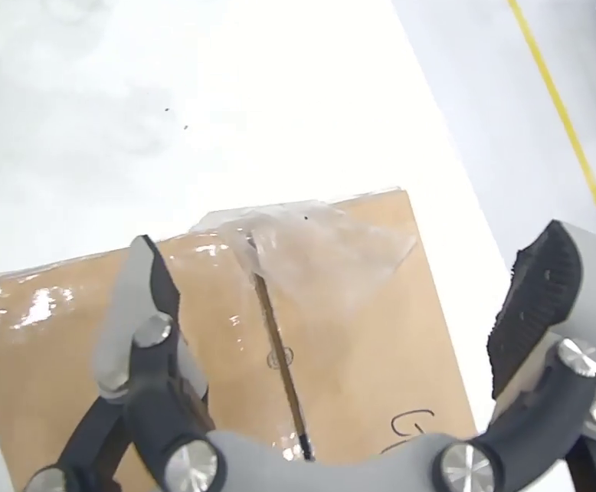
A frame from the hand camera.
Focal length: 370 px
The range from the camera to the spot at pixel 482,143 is 147.1 centimeters.
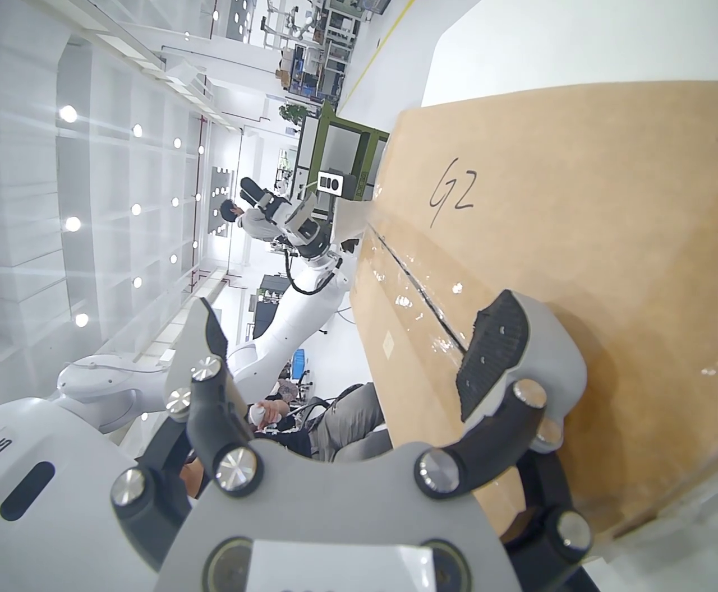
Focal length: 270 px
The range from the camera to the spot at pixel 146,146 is 495.8 centimeters.
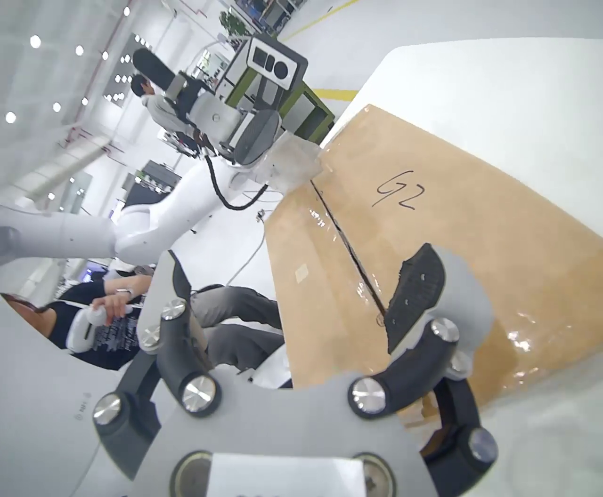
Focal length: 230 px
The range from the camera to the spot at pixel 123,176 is 524.4 centimeters.
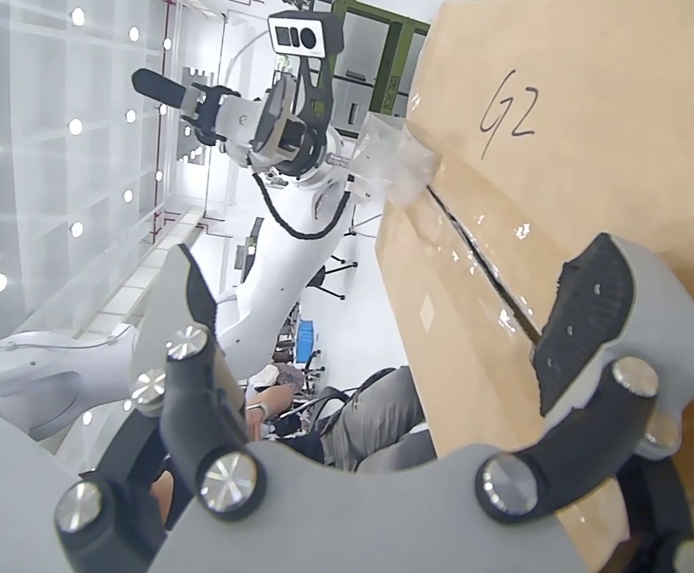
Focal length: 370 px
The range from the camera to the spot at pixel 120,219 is 619.9 centimeters.
